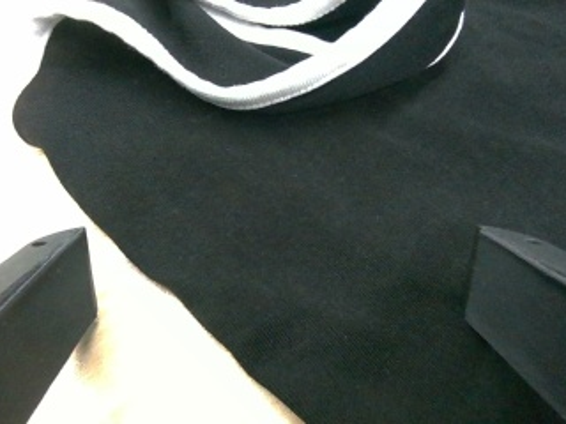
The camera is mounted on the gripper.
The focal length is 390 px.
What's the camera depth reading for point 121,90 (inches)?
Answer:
4.8 inches
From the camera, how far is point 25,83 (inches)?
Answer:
5.1 inches
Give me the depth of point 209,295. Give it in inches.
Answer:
3.7 inches
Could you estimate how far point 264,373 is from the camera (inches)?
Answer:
3.4 inches
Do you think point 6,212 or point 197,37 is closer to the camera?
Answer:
point 6,212
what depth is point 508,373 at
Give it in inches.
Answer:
3.2 inches
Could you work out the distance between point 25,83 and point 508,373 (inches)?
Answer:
6.5 inches
